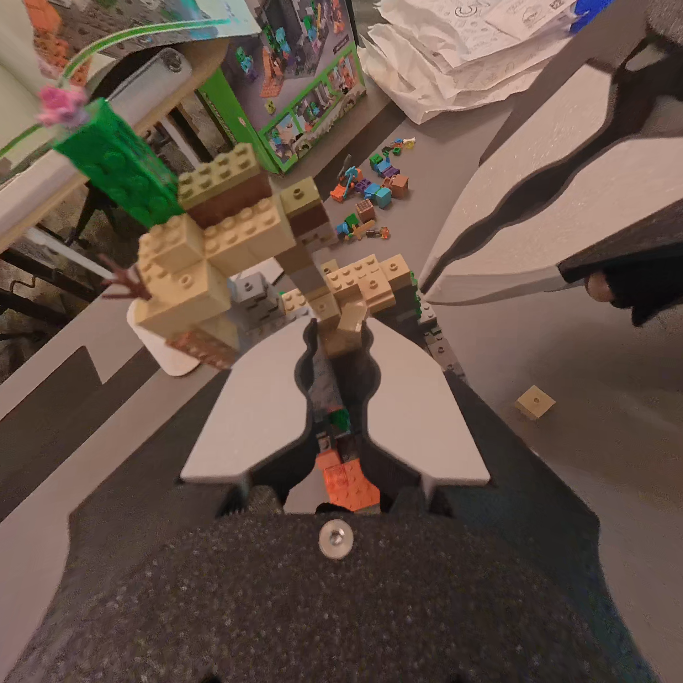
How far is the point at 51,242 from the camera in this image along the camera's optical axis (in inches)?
9.62

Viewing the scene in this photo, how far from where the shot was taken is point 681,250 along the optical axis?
79 mm

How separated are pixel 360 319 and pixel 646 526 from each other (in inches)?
7.86

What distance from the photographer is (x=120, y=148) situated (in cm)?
8.7

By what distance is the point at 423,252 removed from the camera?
283 millimetres

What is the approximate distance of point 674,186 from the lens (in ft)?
0.26

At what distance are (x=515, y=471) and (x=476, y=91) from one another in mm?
438

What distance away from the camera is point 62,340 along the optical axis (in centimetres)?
40.0

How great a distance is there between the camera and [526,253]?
0.10m

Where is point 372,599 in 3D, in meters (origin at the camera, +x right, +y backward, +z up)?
(0.005, -0.042, -0.038)

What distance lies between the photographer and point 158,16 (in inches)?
6.92

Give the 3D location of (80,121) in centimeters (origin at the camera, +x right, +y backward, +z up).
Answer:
(-7.6, -8.4, 6.4)

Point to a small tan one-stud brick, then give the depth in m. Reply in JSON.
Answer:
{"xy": [342, 334], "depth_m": 0.164}

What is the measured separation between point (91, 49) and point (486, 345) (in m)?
0.31

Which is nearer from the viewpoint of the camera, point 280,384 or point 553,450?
point 280,384

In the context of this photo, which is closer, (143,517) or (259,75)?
(143,517)

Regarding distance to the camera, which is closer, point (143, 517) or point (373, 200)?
point (143, 517)

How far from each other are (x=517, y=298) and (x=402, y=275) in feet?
0.41
